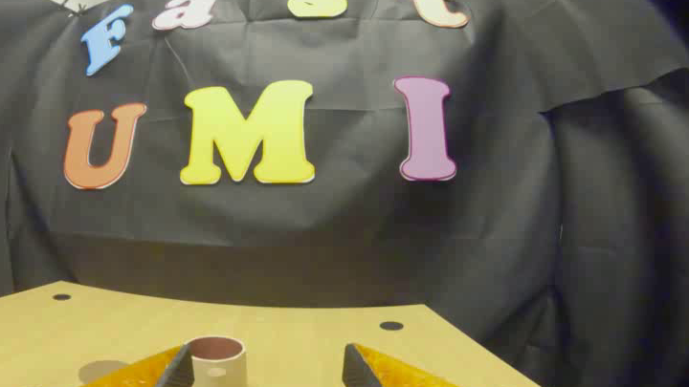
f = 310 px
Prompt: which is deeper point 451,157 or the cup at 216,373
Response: Point 451,157 is the farther one.

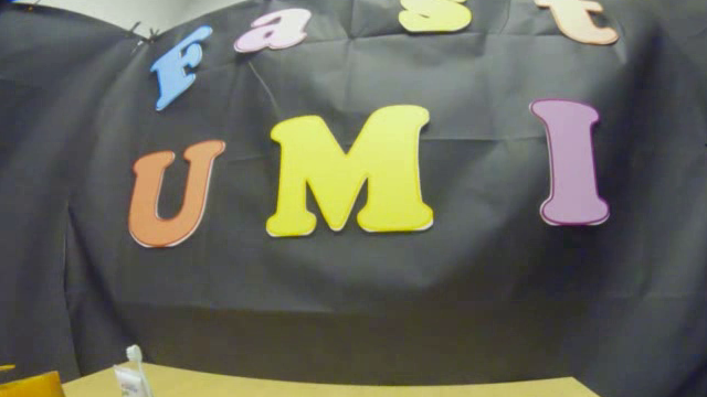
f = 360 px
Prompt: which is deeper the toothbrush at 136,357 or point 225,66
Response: Point 225,66 is the farther one.

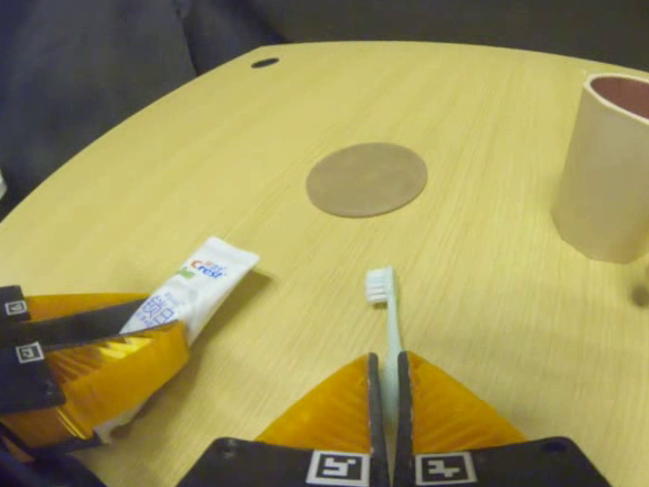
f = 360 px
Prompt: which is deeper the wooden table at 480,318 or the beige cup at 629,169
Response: The wooden table is the farther one.

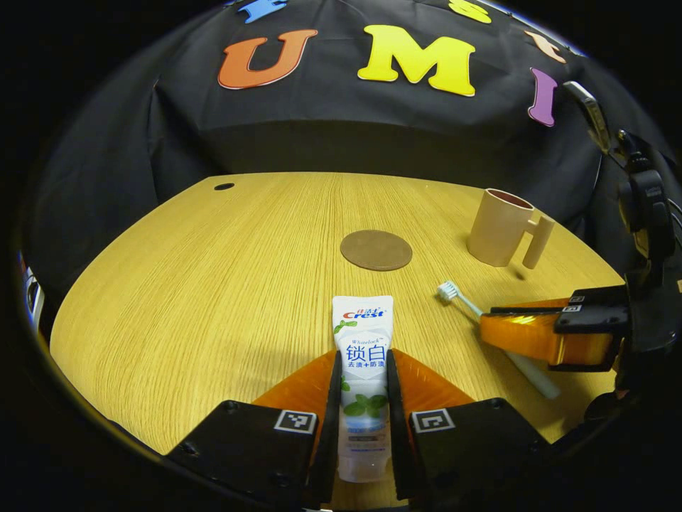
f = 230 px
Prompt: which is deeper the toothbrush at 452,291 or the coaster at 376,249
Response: The coaster is the farther one.

